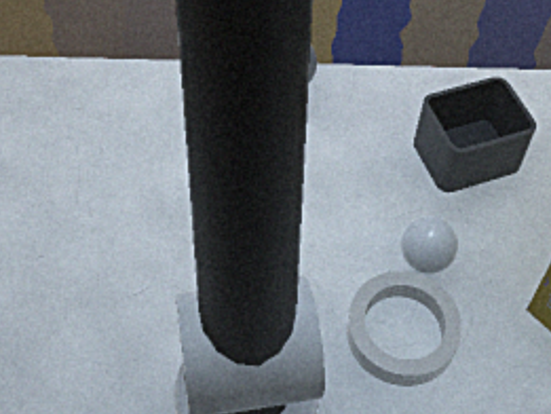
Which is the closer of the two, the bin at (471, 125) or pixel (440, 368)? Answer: pixel (440, 368)
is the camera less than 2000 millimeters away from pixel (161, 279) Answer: yes
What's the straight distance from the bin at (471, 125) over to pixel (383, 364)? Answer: 321 millimeters
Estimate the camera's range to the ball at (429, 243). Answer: 890 millimeters
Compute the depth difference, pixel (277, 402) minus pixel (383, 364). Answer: -119 millimeters
